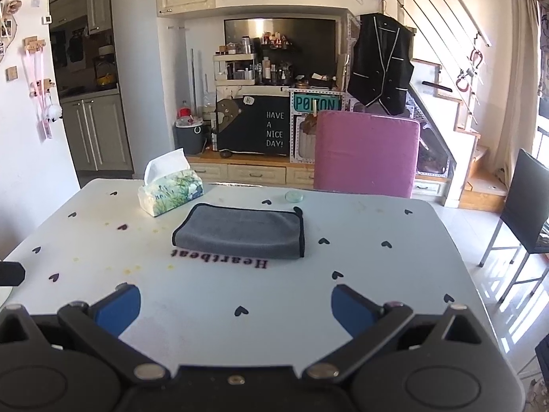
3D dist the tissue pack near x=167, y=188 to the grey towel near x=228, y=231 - 0.226 meters
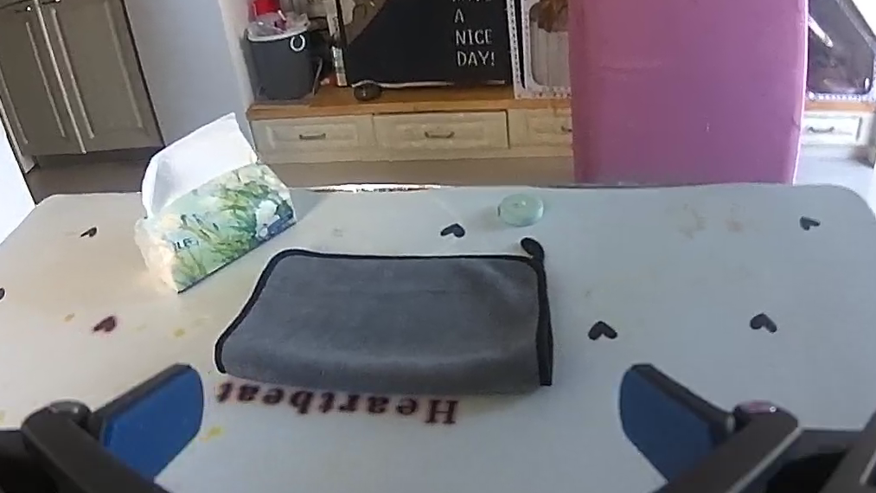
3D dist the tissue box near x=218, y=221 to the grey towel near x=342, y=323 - 0.201 meters
